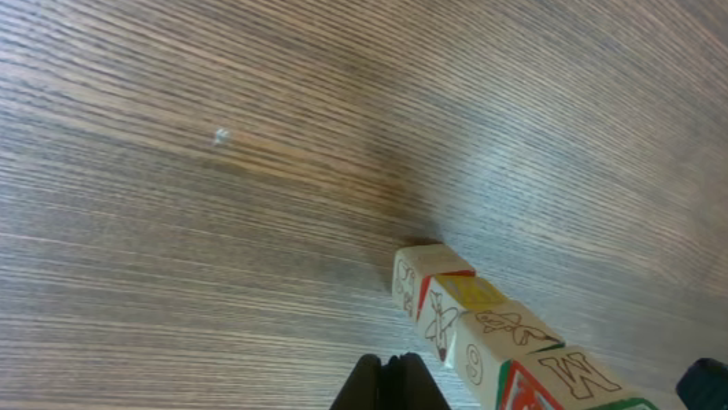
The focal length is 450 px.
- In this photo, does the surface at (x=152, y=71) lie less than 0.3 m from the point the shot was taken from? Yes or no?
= yes
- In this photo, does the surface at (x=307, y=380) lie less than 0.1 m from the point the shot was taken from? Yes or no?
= no
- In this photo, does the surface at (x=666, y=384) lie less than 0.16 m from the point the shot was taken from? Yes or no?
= no
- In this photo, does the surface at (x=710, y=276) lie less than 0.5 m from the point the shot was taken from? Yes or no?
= yes
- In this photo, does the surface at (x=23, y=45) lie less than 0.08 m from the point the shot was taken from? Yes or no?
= no
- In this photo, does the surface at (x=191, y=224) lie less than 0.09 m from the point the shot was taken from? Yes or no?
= no
